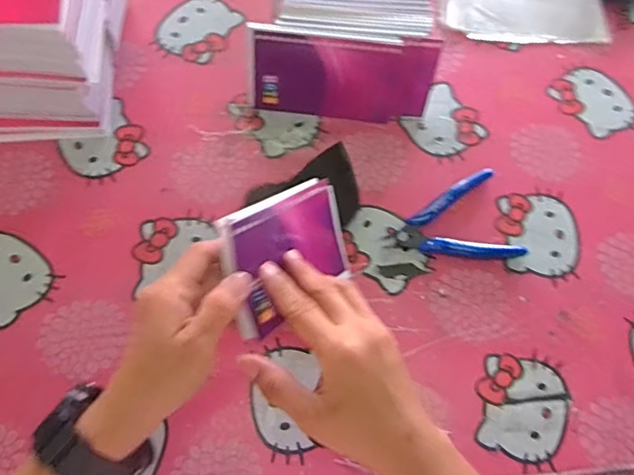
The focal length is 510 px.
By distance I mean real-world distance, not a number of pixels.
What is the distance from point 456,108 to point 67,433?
42.7 cm

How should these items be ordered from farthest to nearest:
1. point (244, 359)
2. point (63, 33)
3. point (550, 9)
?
1. point (550, 9)
2. point (63, 33)
3. point (244, 359)

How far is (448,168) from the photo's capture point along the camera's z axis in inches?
18.85

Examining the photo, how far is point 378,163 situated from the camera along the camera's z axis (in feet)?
1.57

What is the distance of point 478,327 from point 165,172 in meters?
0.31

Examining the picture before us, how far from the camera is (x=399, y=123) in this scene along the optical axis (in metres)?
0.49

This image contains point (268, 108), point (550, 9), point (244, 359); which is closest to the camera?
point (244, 359)

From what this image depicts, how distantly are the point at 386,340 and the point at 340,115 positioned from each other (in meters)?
0.25

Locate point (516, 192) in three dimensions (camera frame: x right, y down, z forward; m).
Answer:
(0.185, -0.042, 0.472)

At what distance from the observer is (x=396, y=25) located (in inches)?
17.27

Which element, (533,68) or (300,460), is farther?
(533,68)

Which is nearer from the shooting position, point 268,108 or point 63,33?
point 63,33

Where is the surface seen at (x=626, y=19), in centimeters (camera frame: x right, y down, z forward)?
(33.2, -23.4, 54.6)

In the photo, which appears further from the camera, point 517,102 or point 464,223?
point 517,102

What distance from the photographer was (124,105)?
48.1 centimetres

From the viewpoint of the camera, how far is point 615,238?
1.519 ft

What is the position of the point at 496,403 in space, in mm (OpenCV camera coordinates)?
(144, 133, 408)

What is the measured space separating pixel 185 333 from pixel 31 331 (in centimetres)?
19.4

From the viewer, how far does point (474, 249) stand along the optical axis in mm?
447

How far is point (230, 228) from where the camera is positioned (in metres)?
0.31

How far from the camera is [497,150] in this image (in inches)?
19.20

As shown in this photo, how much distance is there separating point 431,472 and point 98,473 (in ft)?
0.63

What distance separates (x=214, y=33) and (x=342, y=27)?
0.494 ft
